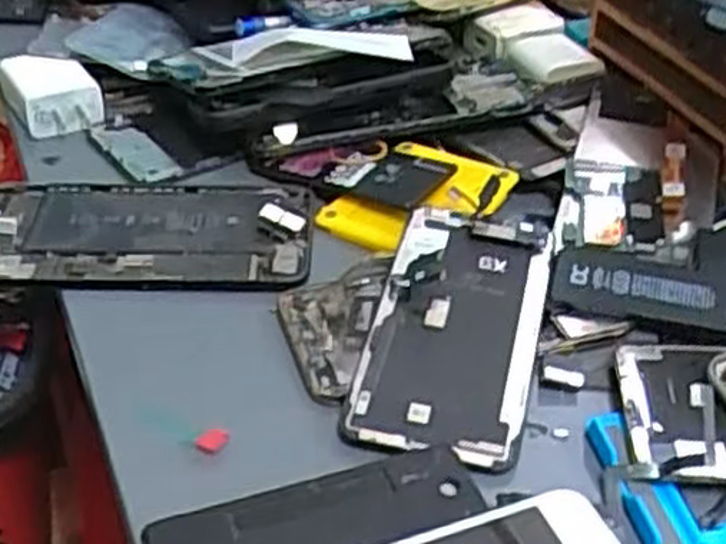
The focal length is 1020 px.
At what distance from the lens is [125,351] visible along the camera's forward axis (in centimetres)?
41.8

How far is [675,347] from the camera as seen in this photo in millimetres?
410

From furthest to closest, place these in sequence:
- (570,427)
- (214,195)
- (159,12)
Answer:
(159,12)
(214,195)
(570,427)

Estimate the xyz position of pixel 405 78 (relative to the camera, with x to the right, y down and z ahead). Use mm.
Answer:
(23, -103, 537)

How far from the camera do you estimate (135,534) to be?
1.105 feet

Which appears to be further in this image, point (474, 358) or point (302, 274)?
point (302, 274)

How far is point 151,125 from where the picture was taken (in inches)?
21.89

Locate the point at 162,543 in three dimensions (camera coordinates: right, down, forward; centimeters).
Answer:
(-6.4, 8.7, 32.8)

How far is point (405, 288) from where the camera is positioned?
0.43 meters

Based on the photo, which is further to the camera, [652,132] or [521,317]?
[652,132]

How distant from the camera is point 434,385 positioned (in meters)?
0.39

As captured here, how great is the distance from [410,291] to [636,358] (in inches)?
3.78

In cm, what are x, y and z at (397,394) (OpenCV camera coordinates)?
(1.3, 4.7, 38.7)

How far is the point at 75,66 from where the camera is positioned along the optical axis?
22.67 inches

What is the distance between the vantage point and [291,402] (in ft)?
1.31

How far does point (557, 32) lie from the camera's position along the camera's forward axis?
608 millimetres

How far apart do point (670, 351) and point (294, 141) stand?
21.6 cm

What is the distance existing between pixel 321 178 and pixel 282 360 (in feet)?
0.40

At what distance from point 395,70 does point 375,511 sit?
0.27 meters

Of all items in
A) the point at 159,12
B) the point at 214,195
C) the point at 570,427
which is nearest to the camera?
the point at 570,427

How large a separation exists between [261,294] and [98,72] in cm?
20.5

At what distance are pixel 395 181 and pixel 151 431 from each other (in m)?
0.18

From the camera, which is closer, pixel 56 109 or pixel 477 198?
pixel 477 198
